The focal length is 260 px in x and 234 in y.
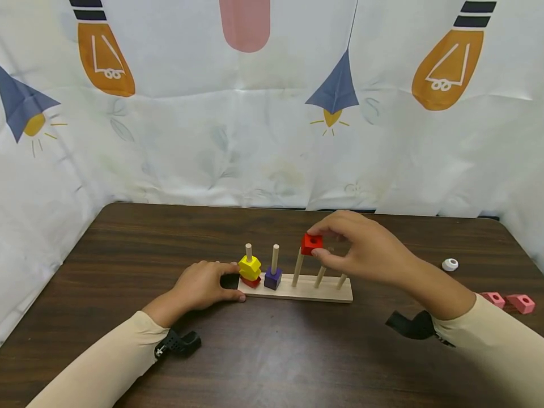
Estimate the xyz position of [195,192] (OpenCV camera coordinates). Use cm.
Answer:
(-19.0, -3.1, 64.8)

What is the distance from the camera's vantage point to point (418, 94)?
0.45 meters

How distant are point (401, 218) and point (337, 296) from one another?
319 mm

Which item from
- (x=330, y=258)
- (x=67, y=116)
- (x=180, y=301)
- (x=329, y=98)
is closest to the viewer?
(x=330, y=258)

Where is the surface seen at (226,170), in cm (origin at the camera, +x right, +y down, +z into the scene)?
(-10.6, -8.7, 60.8)

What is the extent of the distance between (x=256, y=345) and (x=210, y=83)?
0.50 meters

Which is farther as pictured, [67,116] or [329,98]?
[67,116]

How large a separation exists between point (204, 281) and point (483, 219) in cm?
68.7

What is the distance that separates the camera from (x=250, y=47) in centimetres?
41.8

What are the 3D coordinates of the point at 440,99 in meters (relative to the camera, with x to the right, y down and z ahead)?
(0.270, -0.186, 0.433)

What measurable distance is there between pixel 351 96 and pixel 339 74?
70 mm

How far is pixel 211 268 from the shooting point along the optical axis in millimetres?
463

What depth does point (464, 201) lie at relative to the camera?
0.65 metres

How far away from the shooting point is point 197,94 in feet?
1.52

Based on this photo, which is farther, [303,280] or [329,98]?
[303,280]

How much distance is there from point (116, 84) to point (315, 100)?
0.35m

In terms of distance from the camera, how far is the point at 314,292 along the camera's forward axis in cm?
50.1

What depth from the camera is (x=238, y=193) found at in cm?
65.6

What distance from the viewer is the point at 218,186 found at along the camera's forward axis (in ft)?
2.10

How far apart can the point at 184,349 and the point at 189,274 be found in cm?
12.3

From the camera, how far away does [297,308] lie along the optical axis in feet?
1.62

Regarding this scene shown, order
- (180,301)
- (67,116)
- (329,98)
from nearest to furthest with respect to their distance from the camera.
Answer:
(180,301) → (329,98) → (67,116)

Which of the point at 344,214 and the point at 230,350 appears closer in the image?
the point at 344,214
